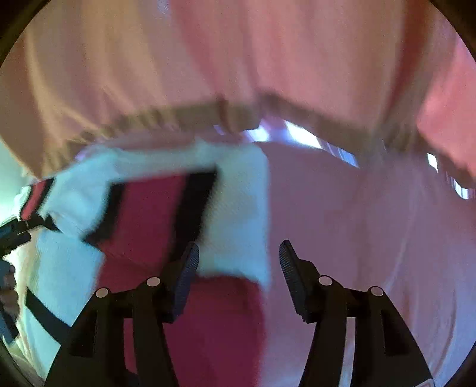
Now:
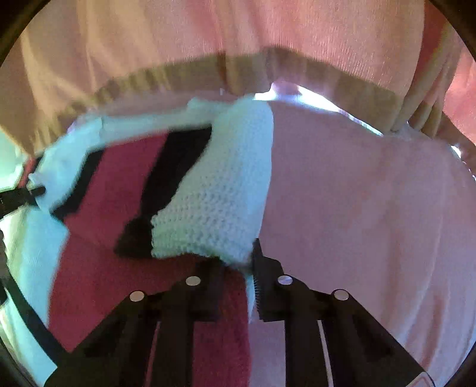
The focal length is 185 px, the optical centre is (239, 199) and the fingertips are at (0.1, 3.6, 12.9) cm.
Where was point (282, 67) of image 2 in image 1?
[273, 109]
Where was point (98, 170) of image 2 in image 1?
[124, 202]
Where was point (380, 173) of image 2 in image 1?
[356, 194]
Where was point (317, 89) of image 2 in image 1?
[301, 124]
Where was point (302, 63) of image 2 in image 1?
[290, 107]
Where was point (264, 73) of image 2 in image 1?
[257, 114]
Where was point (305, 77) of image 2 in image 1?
[291, 116]
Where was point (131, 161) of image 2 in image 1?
[155, 195]
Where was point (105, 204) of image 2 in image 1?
[136, 233]
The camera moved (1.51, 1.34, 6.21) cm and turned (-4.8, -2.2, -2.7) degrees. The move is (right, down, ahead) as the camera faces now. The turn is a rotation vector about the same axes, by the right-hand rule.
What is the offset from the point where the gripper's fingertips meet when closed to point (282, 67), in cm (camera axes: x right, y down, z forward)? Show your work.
Same point in image 1: (273, 109)
Lens distortion: too large to triangulate
Depth by eye ≈ 21.2 cm
Right of the camera ≈ 6.3 cm
Down from the camera ≈ -19.1 cm
From the fingertips = (right, down, depth) - fingertips = (6.3, -19.1, 21.2) - (0.1, 3.6, 12.9) = (6.2, -22.7, 8.3) cm
Would closing now pinch that exact spot? no
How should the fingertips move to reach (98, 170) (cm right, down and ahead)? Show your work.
Same point in image 1: (124, 202)
Lens distortion: too large to triangulate
Depth by eye ≈ 17.5 cm
Right of the camera ≈ -17.2 cm
Down from the camera ≈ -3.5 cm
From the fingertips = (right, down, depth) - fingertips = (-17.2, -3.5, 17.5) - (0.1, 3.6, 12.9) = (-17.3, -7.1, 4.6) cm
Would closing now pinch that exact spot? no
